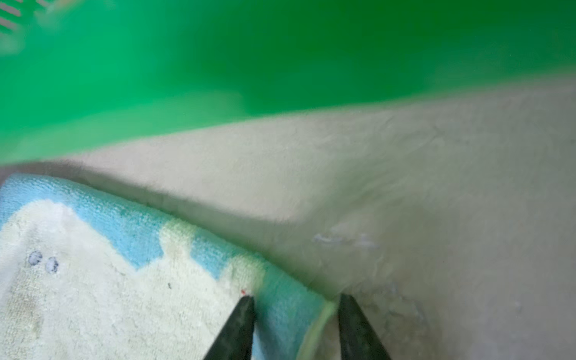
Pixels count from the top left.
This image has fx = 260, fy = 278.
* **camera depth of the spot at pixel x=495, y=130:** 9.1 cm
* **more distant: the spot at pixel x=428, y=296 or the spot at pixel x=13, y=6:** The spot at pixel x=13, y=6
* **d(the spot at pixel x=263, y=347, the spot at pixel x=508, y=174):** 10.8 cm
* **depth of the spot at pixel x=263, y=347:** 10.4 cm
